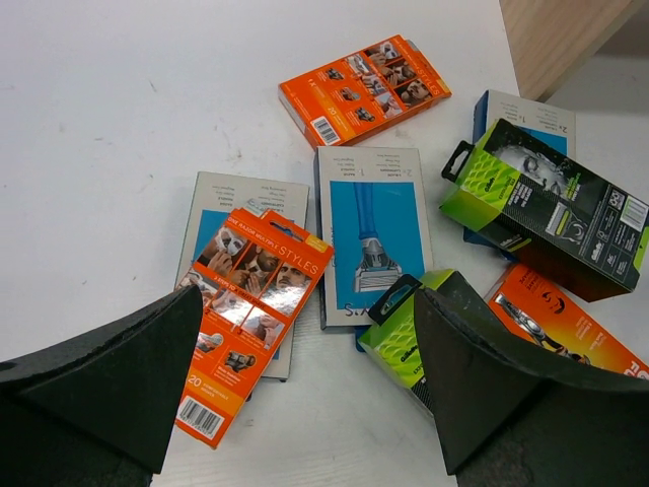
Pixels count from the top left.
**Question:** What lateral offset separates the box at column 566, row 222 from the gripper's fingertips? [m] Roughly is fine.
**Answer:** 0.23 m right, more or less.

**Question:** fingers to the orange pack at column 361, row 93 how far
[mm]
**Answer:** Close to 368 mm.

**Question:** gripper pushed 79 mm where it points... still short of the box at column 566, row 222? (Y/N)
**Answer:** Y

